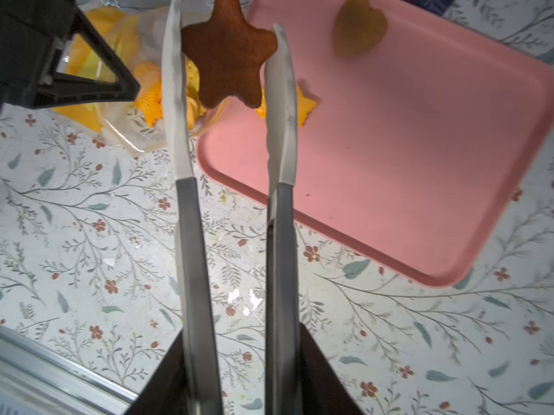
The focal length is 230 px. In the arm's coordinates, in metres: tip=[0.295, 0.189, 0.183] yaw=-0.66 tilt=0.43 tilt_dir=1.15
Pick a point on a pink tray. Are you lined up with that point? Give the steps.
Pink tray: at (411, 162)
Going straight down, the gripper lands at: (265, 243)
Error right in the image ≈ 0.150 m
Error up in the image ≈ 0.085 m
Image right, in the arm's axes = (cos(yaw), sin(yaw)) = (cos(-0.66), sin(-0.66)) = (0.790, -0.613)
Image up, in the arm's axes = (-sin(yaw), cos(yaw)) = (0.613, 0.790)
Move = error right × image right + error up × image up = 0.150 × (0.790, -0.613) + 0.085 × (0.613, 0.790) = (0.171, -0.025) m
New position = tip + move = (0.295, 0.189) + (0.171, -0.025) = (0.466, 0.164) m
Length of the move = √(0.171² + (-0.025)²) = 0.173 m
Lined up (within 0.02 m)? 0.173 ≥ 0.02, so no
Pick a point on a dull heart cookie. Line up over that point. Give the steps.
Dull heart cookie: at (360, 30)
Going straight down, the gripper lands at: (265, 243)
Error right in the image ≈ 0.092 m
Error up in the image ≈ 0.202 m
Image right, in the arm's axes = (cos(yaw), sin(yaw)) = (cos(-0.66), sin(-0.66)) = (0.790, -0.613)
Image up, in the arm's axes = (-sin(yaw), cos(yaw)) = (0.613, 0.790)
Move = error right × image right + error up × image up = 0.092 × (0.790, -0.613) + 0.202 × (0.613, 0.790) = (0.197, 0.103) m
New position = tip + move = (0.295, 0.189) + (0.197, 0.103) = (0.492, 0.292) m
Length of the move = √(0.197² + 0.103²) = 0.222 m
Lined up before moving (within 0.02 m)? 0.222 ≥ 0.02, so no
